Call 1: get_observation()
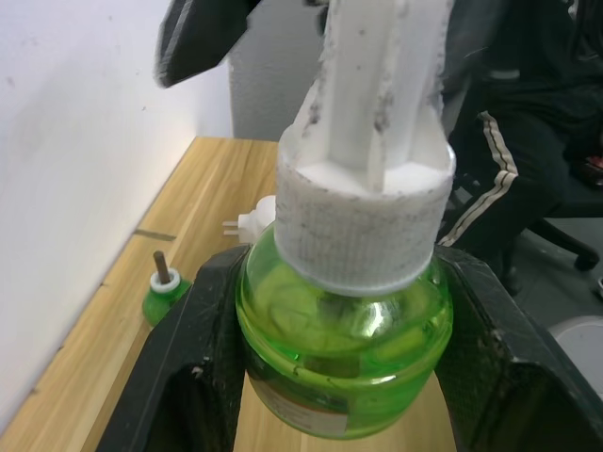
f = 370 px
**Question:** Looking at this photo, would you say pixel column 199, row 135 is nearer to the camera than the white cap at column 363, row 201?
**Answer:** nope

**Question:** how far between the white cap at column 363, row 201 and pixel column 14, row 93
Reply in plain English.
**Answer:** Roughly 27.0 cm in a straight line.

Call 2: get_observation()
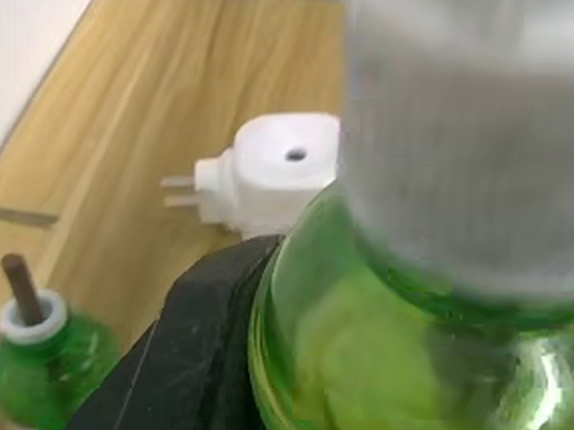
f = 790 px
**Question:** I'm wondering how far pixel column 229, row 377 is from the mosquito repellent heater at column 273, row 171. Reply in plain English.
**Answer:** My estimate is 27.3 cm.

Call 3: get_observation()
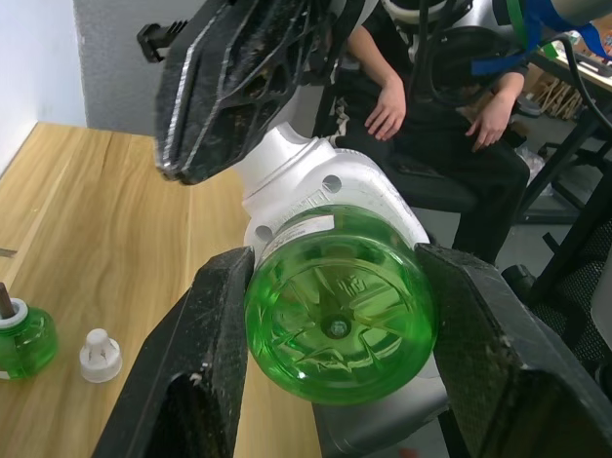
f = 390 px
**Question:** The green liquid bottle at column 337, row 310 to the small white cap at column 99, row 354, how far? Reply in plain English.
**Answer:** I'd say 24.2 cm.

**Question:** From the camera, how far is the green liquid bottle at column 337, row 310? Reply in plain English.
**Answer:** The green liquid bottle at column 337, row 310 sits about 8.7 cm away.

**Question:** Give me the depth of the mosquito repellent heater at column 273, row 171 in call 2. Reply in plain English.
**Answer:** Depth: 34.0 cm.

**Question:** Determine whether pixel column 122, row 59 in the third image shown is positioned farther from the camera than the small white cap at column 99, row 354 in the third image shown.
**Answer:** yep

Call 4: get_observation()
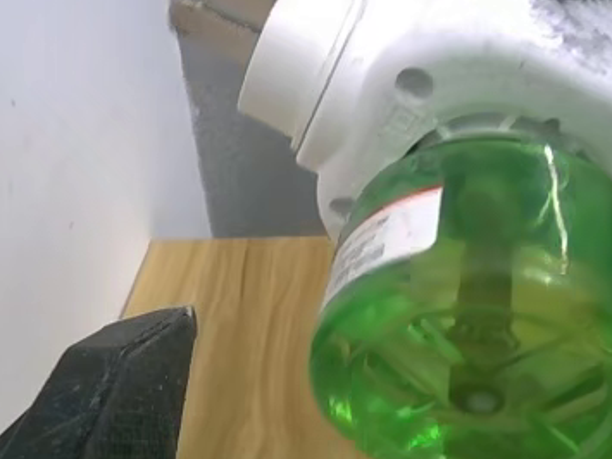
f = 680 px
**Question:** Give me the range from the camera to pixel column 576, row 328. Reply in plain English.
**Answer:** Somewhere near 7.5 cm.

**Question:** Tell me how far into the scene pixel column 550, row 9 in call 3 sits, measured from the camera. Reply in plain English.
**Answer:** Estimated at 21.3 cm.

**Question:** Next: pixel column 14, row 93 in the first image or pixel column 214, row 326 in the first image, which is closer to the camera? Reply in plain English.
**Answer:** Looks like pixel column 214, row 326 in the first image.

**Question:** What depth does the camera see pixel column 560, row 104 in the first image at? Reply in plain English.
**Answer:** 85.0 cm, roughly.

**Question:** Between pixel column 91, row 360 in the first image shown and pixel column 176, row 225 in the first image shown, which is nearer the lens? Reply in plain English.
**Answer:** I'd say pixel column 91, row 360 in the first image shown.

